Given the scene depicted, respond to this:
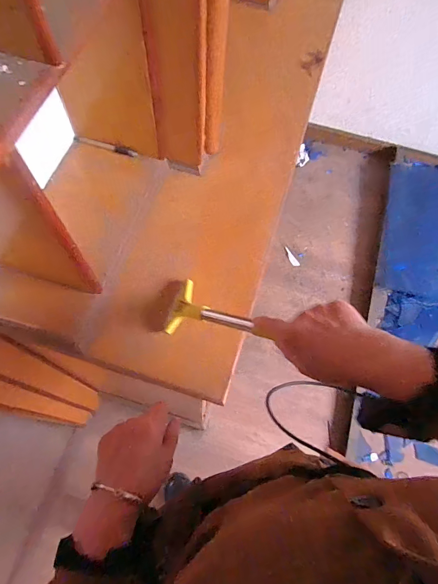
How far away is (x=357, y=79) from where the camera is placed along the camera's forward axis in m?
1.417

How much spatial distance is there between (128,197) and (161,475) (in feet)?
1.629

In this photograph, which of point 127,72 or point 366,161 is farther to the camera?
point 366,161

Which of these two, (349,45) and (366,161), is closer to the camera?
(349,45)

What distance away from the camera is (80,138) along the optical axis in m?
0.680

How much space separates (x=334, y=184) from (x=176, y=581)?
154.3 cm

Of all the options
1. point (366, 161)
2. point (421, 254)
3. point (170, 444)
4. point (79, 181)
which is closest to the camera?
point (170, 444)

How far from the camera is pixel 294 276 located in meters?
1.419

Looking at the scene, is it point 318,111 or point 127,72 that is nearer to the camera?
point 127,72

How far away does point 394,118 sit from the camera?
1411 mm

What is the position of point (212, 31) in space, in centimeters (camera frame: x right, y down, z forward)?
(-0.9, -36.4, 51.6)

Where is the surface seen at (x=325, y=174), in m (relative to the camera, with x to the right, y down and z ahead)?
(0.463, -0.506, 1.576)

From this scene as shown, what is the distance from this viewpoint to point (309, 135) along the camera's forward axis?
1598 millimetres

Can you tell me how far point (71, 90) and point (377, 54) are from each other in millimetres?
1161

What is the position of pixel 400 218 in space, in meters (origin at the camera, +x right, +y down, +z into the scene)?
(0.708, -0.283, 1.410)

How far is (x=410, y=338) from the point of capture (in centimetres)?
128.2

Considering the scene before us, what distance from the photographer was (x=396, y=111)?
54.53 inches

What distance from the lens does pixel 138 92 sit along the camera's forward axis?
0.693 m

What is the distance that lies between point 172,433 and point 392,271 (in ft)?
3.997

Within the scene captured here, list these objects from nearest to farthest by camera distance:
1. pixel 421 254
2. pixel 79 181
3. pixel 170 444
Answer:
1. pixel 170 444
2. pixel 79 181
3. pixel 421 254

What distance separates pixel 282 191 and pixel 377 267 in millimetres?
843

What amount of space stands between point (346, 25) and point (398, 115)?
37.2 cm

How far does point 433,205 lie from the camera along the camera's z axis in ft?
4.555
